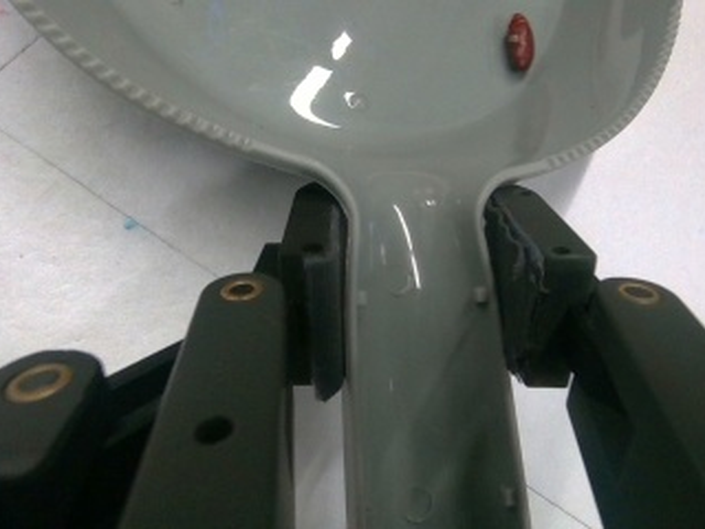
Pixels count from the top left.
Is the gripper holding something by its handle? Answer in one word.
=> Yes
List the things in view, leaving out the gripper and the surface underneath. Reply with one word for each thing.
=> Scoop, bean
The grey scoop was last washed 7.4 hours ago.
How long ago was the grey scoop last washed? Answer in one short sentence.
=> The grey scoop was last washed 7.4 hours ago.
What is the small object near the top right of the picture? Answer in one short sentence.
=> It is a small reddish-brown bean.
Please estimate how far the spot at pixel <421, 162> lies from the pan at <377, 76>.
=> Close to 29 millimeters.
Estimate the distance between the camera and the spot at pixel <1, 333>.
=> Depth: 101 millimeters.
Compute the depth of the pan at <377, 76> in camera coordinates.
=> I'd estimate 123 millimeters.
